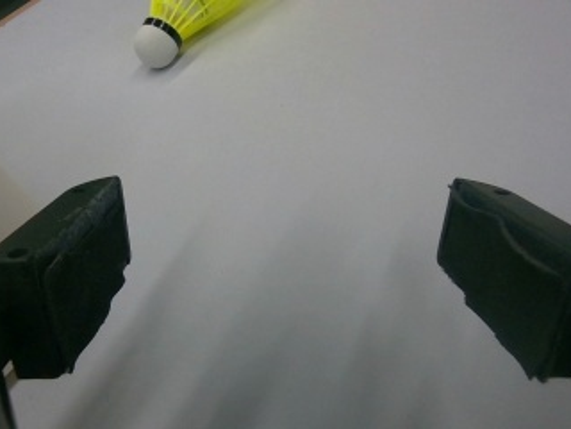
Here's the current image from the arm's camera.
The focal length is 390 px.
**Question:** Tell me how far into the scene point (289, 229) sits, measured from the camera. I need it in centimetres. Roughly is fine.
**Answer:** 15

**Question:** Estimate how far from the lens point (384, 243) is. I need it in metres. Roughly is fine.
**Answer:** 0.14

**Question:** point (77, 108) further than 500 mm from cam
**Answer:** nope

